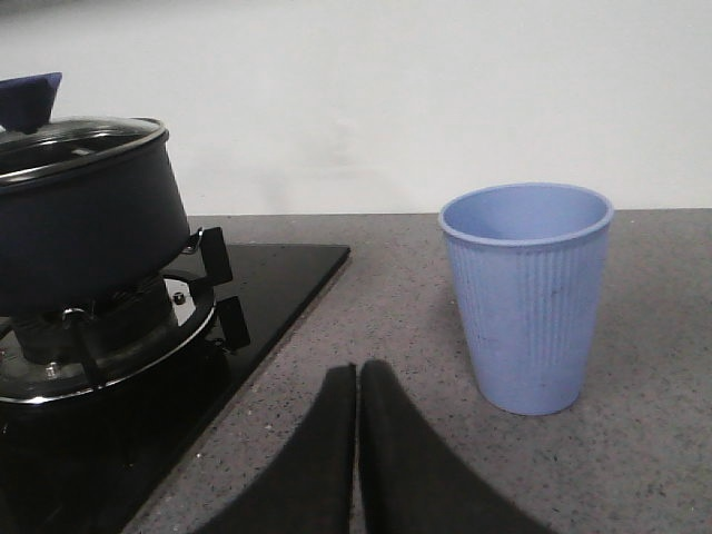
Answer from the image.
- Would the light blue ribbed cup mostly fit inside a crop of the image's right half?
- Yes.
- Using a depth slice that isolates whichever of the shiny lid and the light blue ribbed cup is nearer, would the slice contain the light blue ribbed cup?
- Yes.
- Which side should I shove the shiny lid from, right or left, so it slides out of the frame across the closer side edge?
- Right.
- If you stood in front of the camera, facing it, which way, left or right, would you turn your head to look straight at the shiny lid?
- Right.
- If the light blue ribbed cup swapped spots with whatever lies at the centre of the frame, would the centre item head left or right?
- Right.
